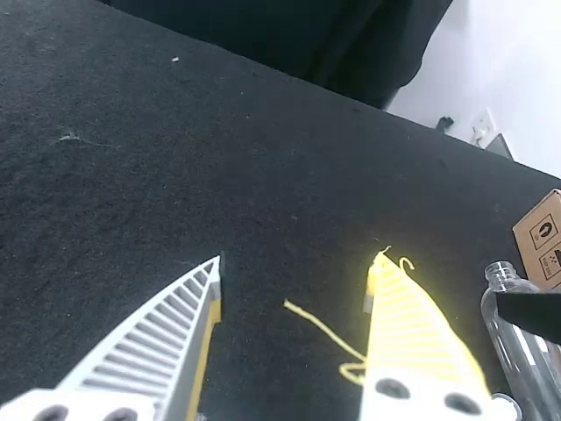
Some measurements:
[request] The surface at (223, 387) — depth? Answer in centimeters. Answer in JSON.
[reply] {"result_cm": 20.3}
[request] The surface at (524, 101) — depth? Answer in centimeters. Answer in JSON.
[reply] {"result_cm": 143.0}
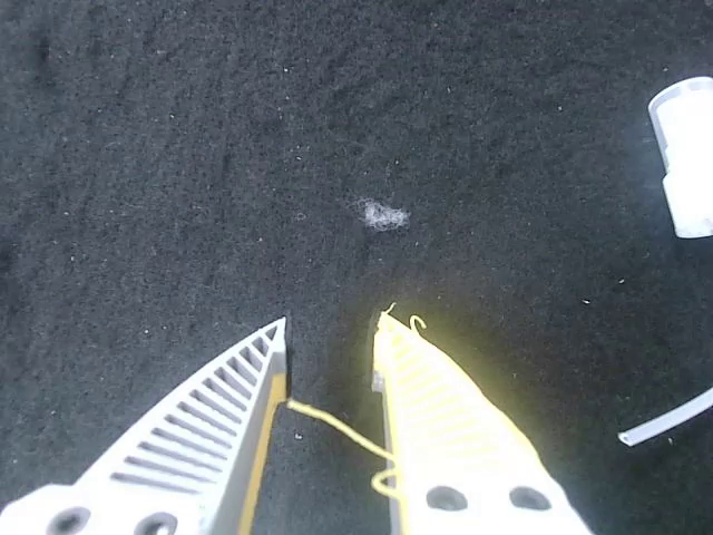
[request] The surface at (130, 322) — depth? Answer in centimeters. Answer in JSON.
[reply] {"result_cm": 15.7}
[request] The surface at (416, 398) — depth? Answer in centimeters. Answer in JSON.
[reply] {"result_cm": 10.1}
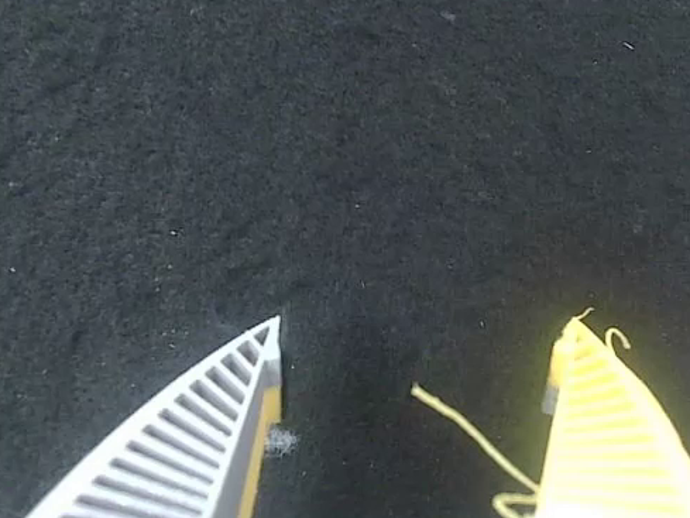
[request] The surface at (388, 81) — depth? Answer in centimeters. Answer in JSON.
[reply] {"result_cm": 20.8}
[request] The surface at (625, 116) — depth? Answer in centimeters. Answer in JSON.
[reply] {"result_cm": 21.3}
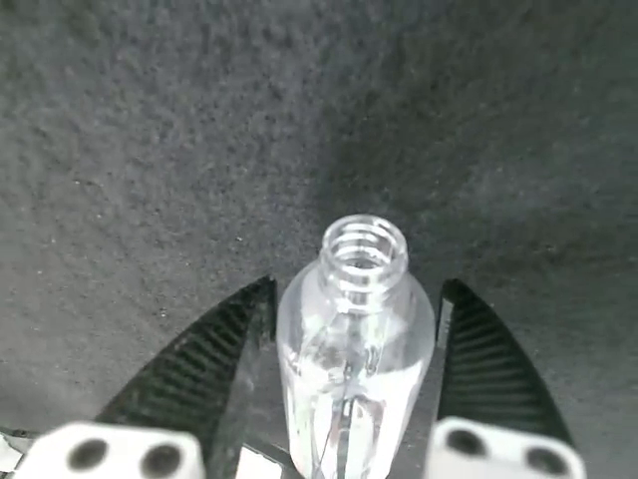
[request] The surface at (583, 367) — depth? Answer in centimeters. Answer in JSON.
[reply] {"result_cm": 14.3}
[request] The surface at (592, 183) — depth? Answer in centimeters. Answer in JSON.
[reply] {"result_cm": 9.8}
